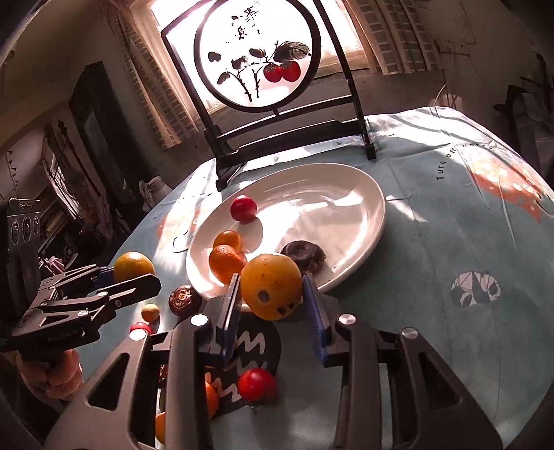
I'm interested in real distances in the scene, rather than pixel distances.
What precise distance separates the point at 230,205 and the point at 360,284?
0.25 meters

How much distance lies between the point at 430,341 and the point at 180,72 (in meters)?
0.62

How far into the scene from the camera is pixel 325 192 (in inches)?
11.91

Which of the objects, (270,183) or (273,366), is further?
(270,183)

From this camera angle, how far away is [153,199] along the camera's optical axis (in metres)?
1.01

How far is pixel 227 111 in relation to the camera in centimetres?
104.2

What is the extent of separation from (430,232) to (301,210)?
0.576 feet

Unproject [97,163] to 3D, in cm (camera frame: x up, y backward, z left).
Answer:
(55.4, -134.7, 157.5)

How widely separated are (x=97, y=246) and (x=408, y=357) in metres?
3.49

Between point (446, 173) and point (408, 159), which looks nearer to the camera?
point (446, 173)

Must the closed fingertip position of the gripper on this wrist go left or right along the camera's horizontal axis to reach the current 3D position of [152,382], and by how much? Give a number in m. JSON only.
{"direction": "left", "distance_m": 0.046}

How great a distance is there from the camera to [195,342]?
0.07 m

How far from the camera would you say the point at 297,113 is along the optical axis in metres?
0.40

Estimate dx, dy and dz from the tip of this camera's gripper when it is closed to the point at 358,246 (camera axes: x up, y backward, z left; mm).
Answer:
(15, -71, -83)

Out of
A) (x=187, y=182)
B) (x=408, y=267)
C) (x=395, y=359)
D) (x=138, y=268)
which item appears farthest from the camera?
(x=187, y=182)

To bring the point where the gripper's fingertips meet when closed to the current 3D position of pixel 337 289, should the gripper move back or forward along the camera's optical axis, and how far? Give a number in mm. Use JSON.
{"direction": "forward", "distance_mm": 57}

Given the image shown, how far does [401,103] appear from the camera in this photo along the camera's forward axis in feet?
2.44

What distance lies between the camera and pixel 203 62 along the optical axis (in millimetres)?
378

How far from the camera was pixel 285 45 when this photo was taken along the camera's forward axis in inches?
11.61

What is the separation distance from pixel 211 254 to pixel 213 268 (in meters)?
0.01

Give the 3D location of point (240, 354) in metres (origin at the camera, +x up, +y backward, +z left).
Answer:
(-0.119, -0.170, 0.031)

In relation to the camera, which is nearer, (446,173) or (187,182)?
(446,173)

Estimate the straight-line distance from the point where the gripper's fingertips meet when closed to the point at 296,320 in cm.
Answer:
7.2

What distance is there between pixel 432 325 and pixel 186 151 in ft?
4.88

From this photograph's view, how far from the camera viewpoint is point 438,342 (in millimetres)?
104

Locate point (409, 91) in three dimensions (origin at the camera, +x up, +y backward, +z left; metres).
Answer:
(0.617, -0.689, -0.622)

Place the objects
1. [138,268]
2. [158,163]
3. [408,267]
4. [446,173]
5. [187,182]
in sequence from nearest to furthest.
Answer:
[138,268]
[408,267]
[446,173]
[187,182]
[158,163]
